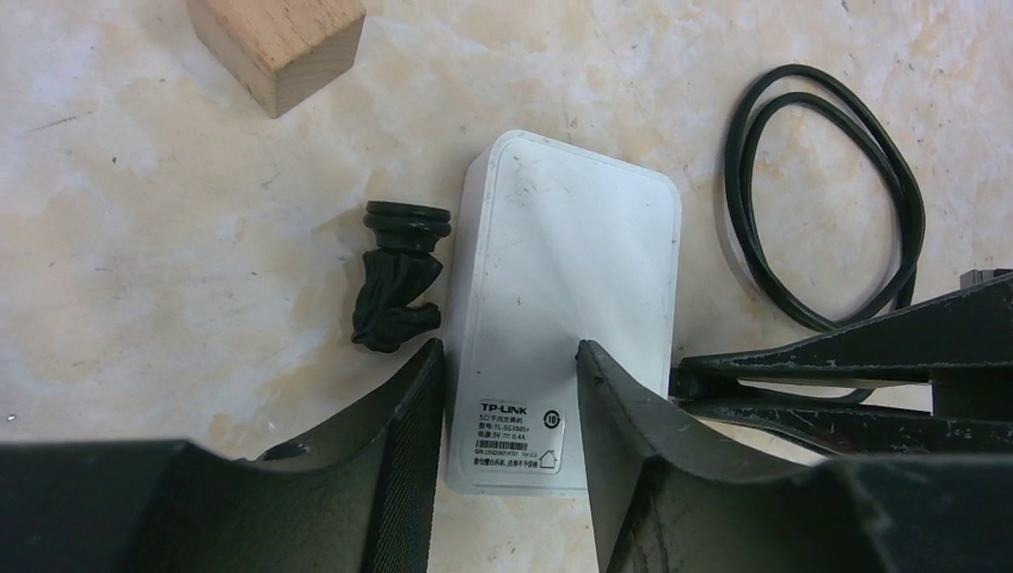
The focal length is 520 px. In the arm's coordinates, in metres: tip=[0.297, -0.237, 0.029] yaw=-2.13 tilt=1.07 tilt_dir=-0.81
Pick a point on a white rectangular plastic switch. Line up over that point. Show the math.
White rectangular plastic switch: pixel (571, 215)
Where the gripper would land: (514, 353)
Gap right in the picture ≈ 0.014 m
Gap up in the picture ≈ 0.040 m
Picture right, in the arm's axes = (cos(yaw), sin(yaw)) = (cos(-2.13), sin(-2.13)) = (-0.531, -0.848)
Picture up, in the arm's axes = (-sin(yaw), cos(yaw)) = (0.848, -0.531)
Move = gap right * picture right + gap up * picture up = 0.014 * (-0.531, -0.848) + 0.040 * (0.848, -0.531) = (0.026, -0.033) m
Goal = tip + move = (0.297, -0.237) + (0.026, -0.033) = (0.323, -0.270) m
Length of the move = sqrt(0.026^2 + (-0.033)^2) = 0.042 m
Already lined up (within 0.02 m)? 0.042 >= 0.02, so no
